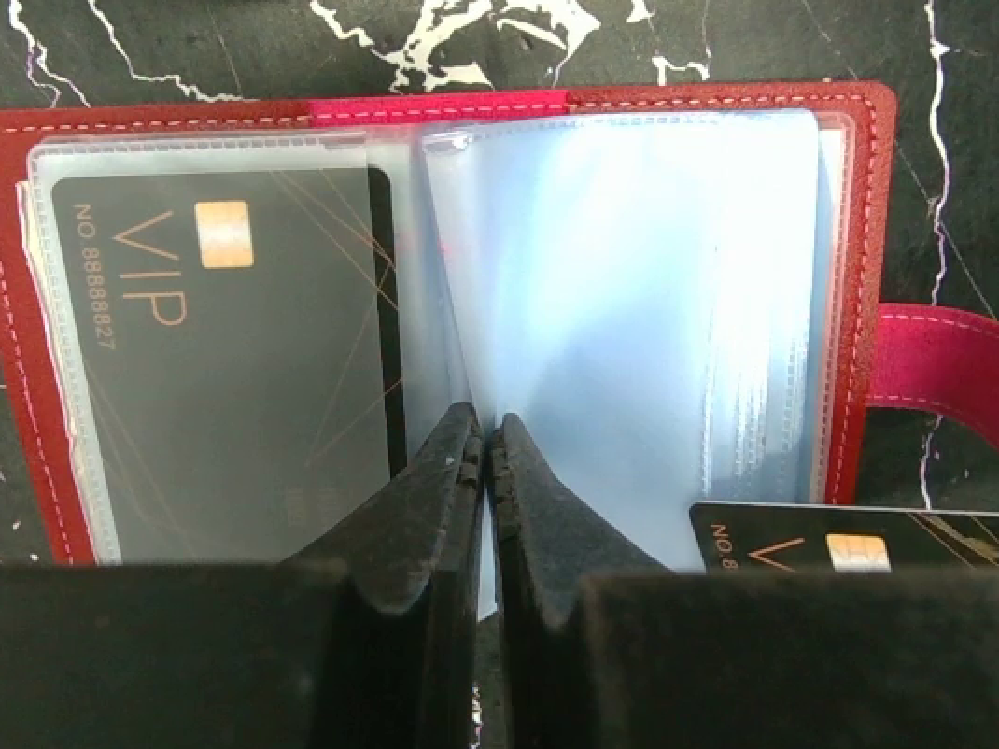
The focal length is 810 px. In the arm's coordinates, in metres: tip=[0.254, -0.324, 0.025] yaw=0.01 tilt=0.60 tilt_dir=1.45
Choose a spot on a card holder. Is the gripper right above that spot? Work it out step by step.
Card holder: at (865, 288)
Where the gripper would land: (481, 413)
Offset right in the image ≈ 0.070 m
Offset up in the image ≈ 0.025 m
Image right, in the arm's axes = (cos(yaw), sin(yaw)) = (cos(0.01), sin(0.01)) = (1.000, 0.010)
Image up, in the arm's axes = (-sin(yaw), cos(yaw)) = (-0.010, 1.000)
Move = offset right × image right + offset up × image up = 0.070 × (1.000, 0.010) + 0.025 × (-0.010, 1.000) = (0.070, 0.026) m
New position = tip + move = (0.254, -0.324) + (0.070, 0.026) = (0.324, -0.298) m
Length of the move = √(0.070² + 0.026²) = 0.075 m
Lined up (within 0.02 m)? 0.075 ≥ 0.02, so no
